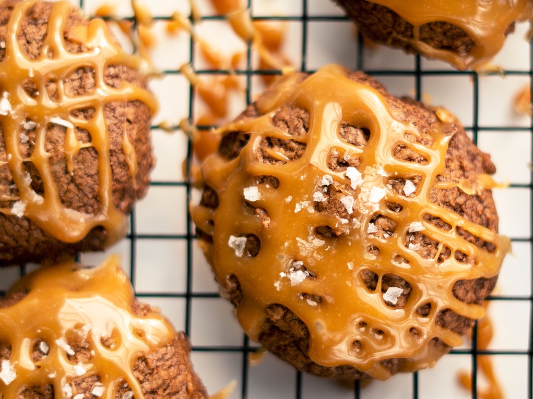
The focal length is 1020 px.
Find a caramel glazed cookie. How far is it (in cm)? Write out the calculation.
Position in the image: (349, 225)
Edge pixels: (250, 108), (452, 346)
Span in the image = √((452 − 250)² + (346 − 108)²) = 312 px
Actual span ≈ 6.7 cm
Distance = focal length × actual span ÷ span in the image = 1020 × 6.7 ÷ 312 = 21.9 cm
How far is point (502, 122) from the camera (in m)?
0.261
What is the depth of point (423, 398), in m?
0.258
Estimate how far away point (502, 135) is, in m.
0.261
